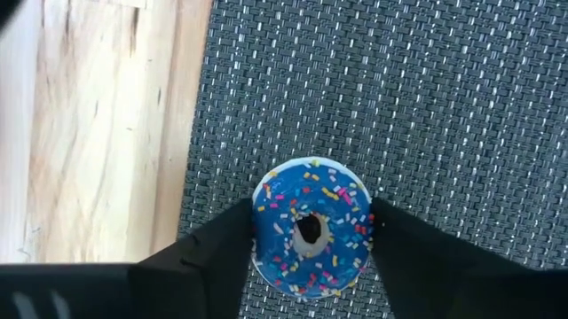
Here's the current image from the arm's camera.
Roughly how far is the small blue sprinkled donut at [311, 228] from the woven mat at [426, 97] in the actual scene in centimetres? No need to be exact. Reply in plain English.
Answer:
Best guess: 6 cm.
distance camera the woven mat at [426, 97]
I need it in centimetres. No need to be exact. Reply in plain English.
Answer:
Close to 10 cm.
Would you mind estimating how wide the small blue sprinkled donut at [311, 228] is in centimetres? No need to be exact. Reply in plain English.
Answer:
I'd put it at 4 cm.
